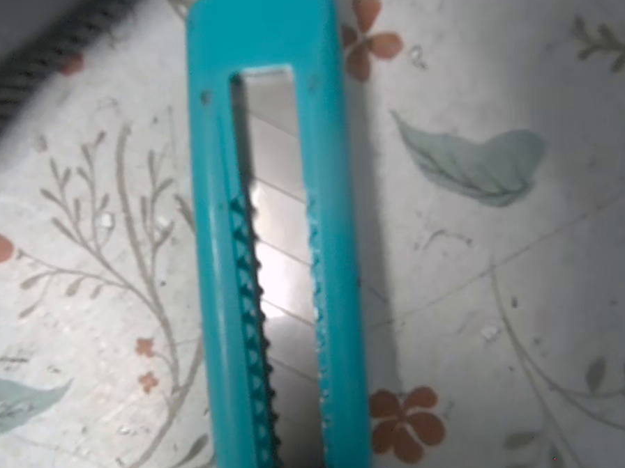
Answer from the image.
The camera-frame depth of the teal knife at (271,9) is 78 mm.
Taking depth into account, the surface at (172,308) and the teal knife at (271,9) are 52 mm apart.
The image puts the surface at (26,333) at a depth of 87 mm.
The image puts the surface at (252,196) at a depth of 86 mm.
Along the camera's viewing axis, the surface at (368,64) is 84 mm out.
